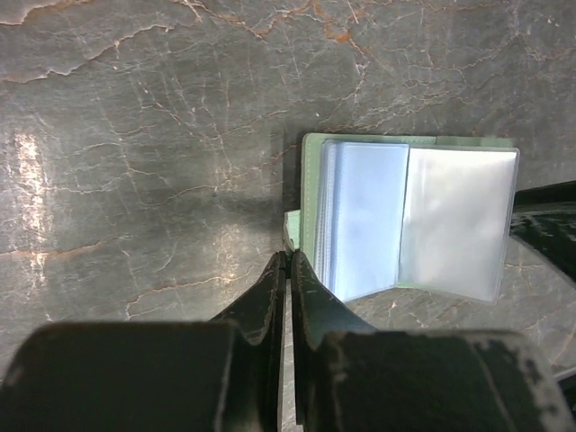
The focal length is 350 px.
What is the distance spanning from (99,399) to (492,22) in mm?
306

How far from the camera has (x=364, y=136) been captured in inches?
8.49

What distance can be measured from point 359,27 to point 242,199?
0.389ft

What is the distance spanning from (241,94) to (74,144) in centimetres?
8.0

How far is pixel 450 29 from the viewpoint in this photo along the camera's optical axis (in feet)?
0.751

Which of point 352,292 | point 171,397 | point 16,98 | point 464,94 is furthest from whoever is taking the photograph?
point 464,94

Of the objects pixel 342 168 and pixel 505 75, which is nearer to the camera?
pixel 342 168

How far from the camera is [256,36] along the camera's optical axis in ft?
0.577

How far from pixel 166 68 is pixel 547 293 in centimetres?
39.7

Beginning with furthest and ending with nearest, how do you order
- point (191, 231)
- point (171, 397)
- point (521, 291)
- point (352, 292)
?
point (521, 291), point (352, 292), point (191, 231), point (171, 397)

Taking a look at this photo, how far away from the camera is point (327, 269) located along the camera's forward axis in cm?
19.9

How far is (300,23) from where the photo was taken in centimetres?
18.4

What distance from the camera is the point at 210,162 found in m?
0.179

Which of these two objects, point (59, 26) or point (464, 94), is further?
point (464, 94)

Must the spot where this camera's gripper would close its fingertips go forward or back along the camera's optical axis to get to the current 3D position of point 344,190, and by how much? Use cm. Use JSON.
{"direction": "forward", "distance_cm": 4.0}

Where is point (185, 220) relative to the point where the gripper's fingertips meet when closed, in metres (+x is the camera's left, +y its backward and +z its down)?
(0.053, -0.030, -0.018)

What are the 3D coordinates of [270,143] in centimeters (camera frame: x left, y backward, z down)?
(1.2, -19.1, -4.0)

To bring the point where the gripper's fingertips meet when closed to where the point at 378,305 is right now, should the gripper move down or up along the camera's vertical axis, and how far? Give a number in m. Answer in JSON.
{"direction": "down", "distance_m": 0.043}

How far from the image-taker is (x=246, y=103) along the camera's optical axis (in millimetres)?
181

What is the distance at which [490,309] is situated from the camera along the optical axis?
314 mm

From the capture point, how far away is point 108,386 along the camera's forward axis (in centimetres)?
3.1

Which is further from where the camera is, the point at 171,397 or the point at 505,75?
the point at 505,75

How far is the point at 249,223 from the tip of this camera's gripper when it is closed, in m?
0.053

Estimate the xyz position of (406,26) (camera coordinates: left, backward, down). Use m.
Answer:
(-0.069, -0.214, -0.116)

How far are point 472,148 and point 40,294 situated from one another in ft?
0.743

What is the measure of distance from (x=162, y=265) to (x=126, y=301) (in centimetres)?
2.4

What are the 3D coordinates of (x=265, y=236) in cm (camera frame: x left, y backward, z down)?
(1.6, -20.1, 1.1)
